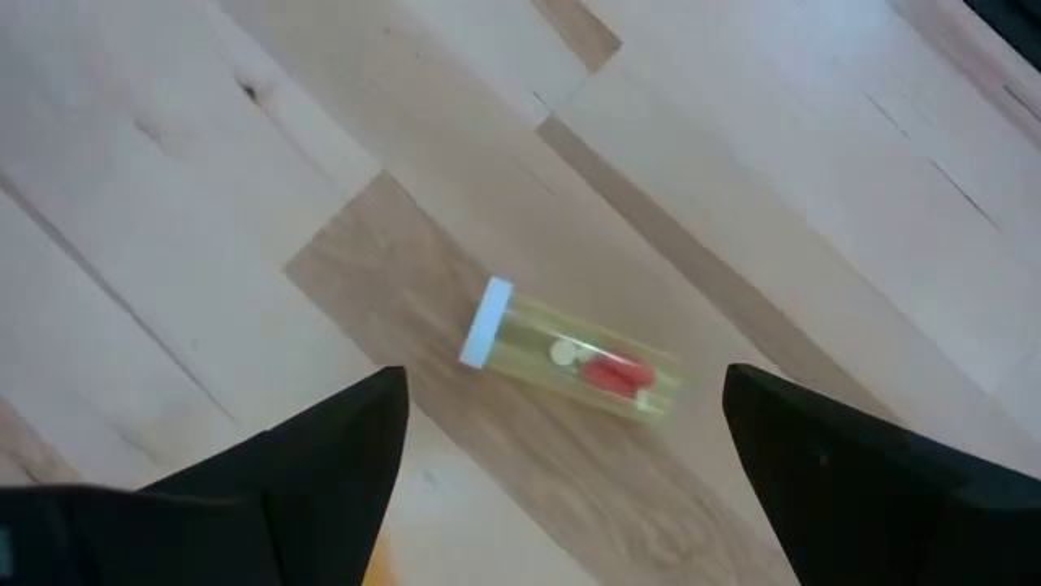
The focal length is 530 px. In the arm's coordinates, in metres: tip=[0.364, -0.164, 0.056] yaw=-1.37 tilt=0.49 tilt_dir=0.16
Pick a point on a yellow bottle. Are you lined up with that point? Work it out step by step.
Yellow bottle: at (537, 344)
Going straight down, the gripper lands at: (553, 383)
Gap right in the picture ≈ -0.005 m
Gap up in the picture ≈ 0.012 m
Picture right, in the arm's axes = (cos(yaw), sin(yaw)) = (cos(-1.37), sin(-1.37)) = (0.199, -0.980)
Picture up, in the arm's axes = (-sin(yaw), cos(yaw)) = (0.980, 0.199)
Move = gap right · picture right + gap up · picture up = -0.005 · (0.199, -0.980) + 0.012 · (0.980, 0.199) = (0.011, 0.007) m
New position = tip + move = (0.364, -0.164) + (0.011, 0.007) = (0.375, -0.157) m
Distance to move = √(0.011² + 0.007²) = 0.013 m
Lined up (within 0.02 m)? 0.013 < 0.02, so yes
